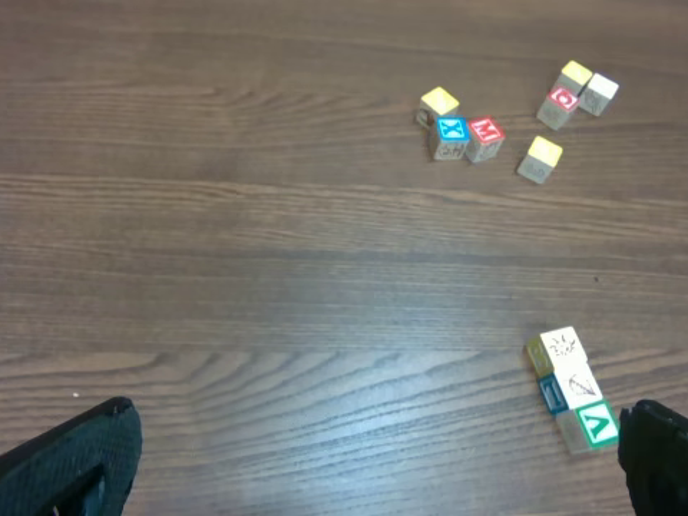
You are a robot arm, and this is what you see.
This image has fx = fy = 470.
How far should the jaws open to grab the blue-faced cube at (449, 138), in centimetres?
About 4.0 centimetres.
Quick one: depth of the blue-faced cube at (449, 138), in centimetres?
About 45.4 centimetres.
